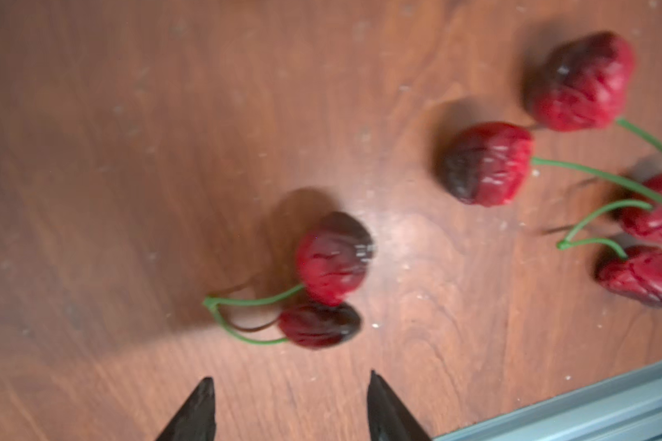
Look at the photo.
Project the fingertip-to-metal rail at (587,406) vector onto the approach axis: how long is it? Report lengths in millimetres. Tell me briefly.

51 mm forward.

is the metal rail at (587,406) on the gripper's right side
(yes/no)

Yes

